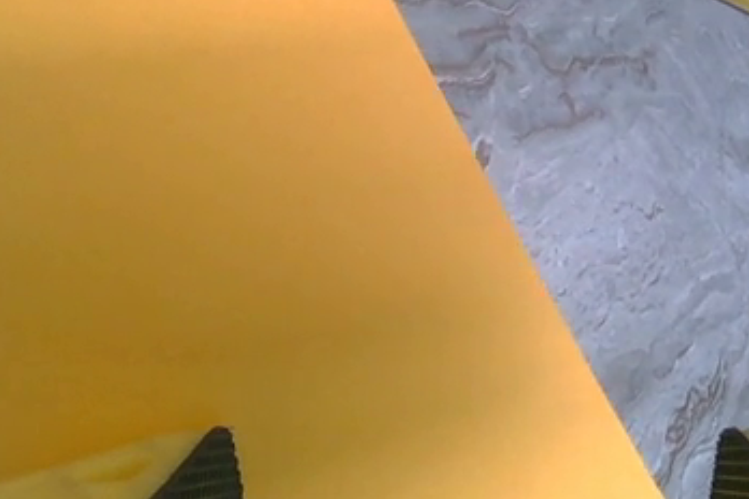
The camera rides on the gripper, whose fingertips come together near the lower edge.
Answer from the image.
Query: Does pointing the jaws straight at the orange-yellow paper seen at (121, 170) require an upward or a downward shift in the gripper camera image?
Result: up
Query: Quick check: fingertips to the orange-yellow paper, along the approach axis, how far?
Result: 10 millimetres
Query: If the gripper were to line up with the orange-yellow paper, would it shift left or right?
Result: left
